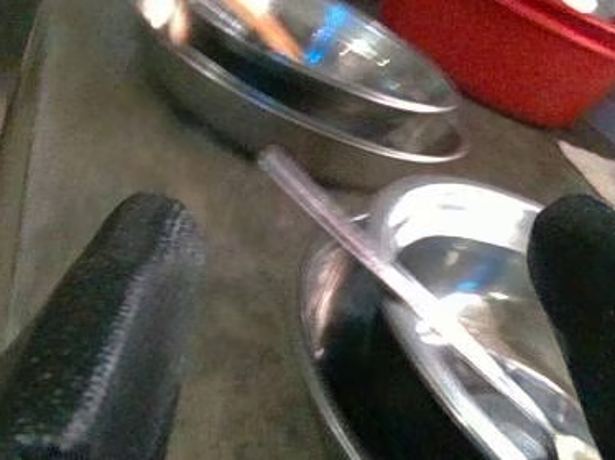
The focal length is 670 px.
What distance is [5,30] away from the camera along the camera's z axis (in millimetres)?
405

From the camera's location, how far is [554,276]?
0.319 feet

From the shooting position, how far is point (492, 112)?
590 millimetres

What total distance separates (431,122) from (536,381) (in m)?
0.136

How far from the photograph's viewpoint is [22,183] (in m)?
0.219

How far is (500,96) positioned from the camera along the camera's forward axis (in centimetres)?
58.5

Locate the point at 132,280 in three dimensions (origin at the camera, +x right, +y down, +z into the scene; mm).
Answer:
(-19, 5, 73)

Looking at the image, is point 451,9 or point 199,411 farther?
point 451,9

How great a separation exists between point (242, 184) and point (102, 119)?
62 millimetres

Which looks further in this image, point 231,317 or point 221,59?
point 221,59

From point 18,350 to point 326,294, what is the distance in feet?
0.458

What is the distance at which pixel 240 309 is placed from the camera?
0.212m

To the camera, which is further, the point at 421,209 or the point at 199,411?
the point at 421,209

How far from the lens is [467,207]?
0.228 meters

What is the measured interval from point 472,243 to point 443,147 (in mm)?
106

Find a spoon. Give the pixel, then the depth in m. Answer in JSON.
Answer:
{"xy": [377, 271], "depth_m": 0.172}

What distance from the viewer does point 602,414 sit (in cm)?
8.5

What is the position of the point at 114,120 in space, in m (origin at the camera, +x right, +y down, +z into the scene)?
(-0.080, -0.045, 0.273)
